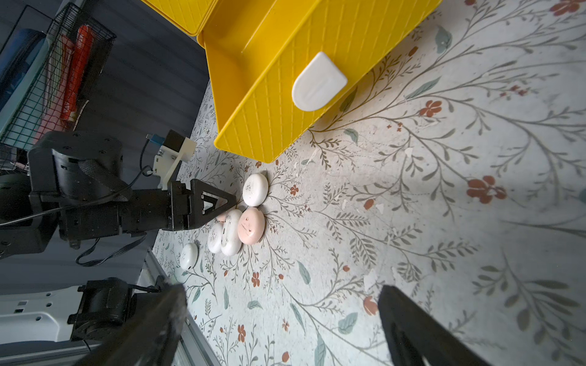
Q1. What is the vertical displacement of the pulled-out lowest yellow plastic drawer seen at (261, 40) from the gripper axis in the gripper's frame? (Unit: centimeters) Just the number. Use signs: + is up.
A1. 12

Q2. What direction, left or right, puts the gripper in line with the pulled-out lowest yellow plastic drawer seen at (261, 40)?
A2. left

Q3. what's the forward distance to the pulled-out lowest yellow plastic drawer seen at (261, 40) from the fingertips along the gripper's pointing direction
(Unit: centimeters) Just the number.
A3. 27

